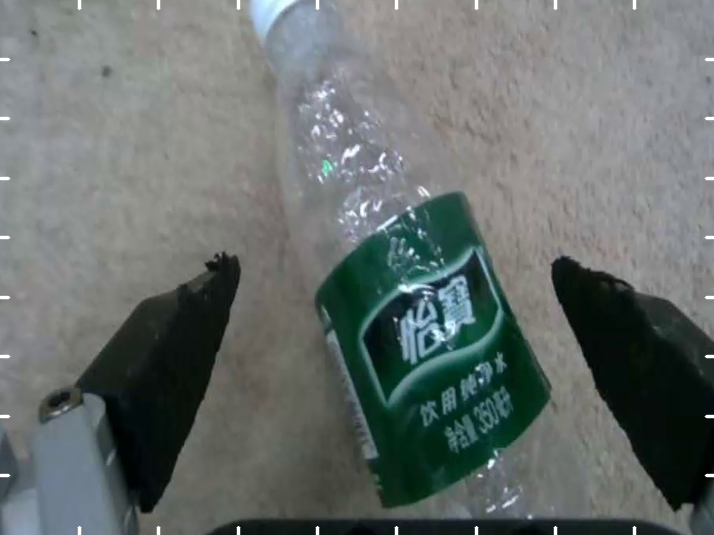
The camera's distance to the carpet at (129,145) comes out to 15 cm.
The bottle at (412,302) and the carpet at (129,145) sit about 12 cm from each other.
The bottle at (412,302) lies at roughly 10 cm from the camera.
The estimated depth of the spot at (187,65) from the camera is 16 cm.
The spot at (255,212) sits 15 cm from the camera.
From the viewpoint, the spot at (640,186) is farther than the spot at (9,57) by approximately 4 cm.
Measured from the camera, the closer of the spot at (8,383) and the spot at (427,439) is the spot at (427,439).
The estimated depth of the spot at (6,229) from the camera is 14 cm.
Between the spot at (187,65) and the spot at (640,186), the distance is 22 cm.
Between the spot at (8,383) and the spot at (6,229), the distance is 4 cm.
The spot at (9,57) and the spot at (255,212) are 10 cm apart.
